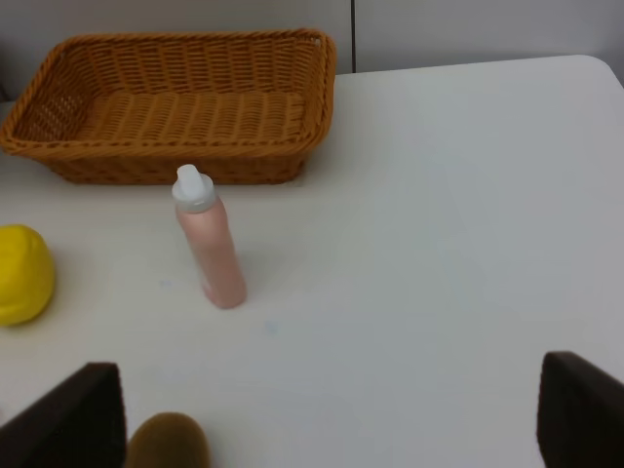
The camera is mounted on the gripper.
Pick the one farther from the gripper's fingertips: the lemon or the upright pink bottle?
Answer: the lemon
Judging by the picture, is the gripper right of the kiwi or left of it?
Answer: right
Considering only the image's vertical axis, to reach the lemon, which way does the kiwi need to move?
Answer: up
